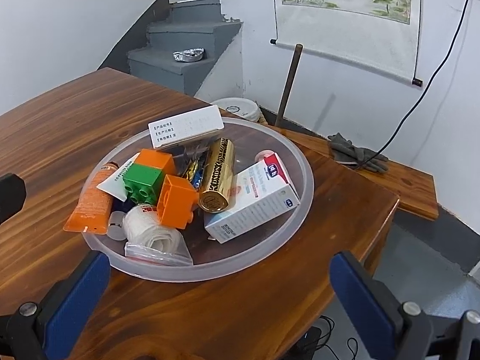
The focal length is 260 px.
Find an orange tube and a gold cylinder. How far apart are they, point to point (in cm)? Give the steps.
Orange tube: pixel (93, 199), depth ≈ 20.5 cm
Gold cylinder: pixel (219, 175), depth ≈ 20.8 cm
Difference across the image ≈ 10.8 cm
Depth difference = 20.8 - 20.5 = 0.3 cm
Straight-line distance = sqrt(difference across the image^2 + depth difference^2) = sqrt(10.8^2 + 0.3^2) = 10.8 cm
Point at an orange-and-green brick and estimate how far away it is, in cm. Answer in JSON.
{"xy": [145, 178], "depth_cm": 21.1}
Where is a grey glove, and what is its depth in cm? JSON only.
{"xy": [356, 150], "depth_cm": 75.3}
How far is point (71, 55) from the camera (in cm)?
159.1
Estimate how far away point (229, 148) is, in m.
0.240
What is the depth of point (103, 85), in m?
0.647
